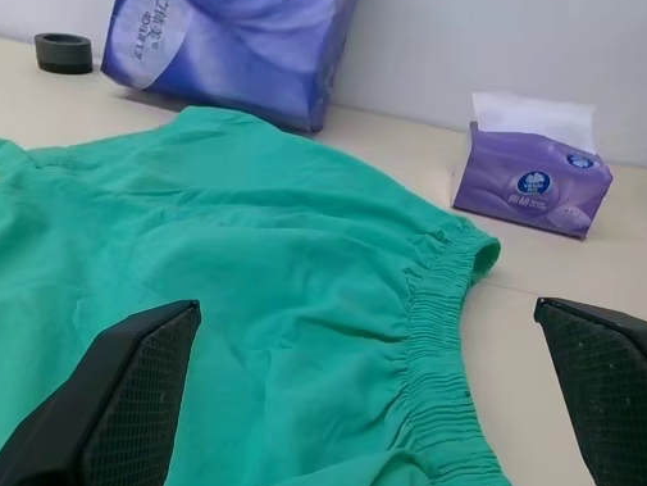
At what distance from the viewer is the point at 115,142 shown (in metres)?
0.41

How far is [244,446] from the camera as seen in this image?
7.52 inches

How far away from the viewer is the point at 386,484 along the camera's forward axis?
17.4cm

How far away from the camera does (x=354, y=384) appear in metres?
0.22

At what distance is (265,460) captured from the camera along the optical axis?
0.606ft

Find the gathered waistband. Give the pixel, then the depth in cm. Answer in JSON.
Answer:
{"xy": [431, 384], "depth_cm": 23.1}

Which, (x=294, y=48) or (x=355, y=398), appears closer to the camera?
(x=355, y=398)

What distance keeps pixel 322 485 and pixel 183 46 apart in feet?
1.58

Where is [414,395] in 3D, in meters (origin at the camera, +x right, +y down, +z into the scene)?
(0.041, 0.069, 0.225)

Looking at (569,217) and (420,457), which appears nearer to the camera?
(420,457)

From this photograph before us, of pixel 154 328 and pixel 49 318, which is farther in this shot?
pixel 49 318

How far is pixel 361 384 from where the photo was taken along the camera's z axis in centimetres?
22.5

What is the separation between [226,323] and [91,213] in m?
0.13

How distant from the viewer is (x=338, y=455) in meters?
0.19

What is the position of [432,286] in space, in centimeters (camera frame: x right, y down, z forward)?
(6.4, 2.6, 29.7)

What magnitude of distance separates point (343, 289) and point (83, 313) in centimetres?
13.3

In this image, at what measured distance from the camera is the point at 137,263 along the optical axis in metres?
0.27

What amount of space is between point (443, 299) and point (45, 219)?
9.27 inches
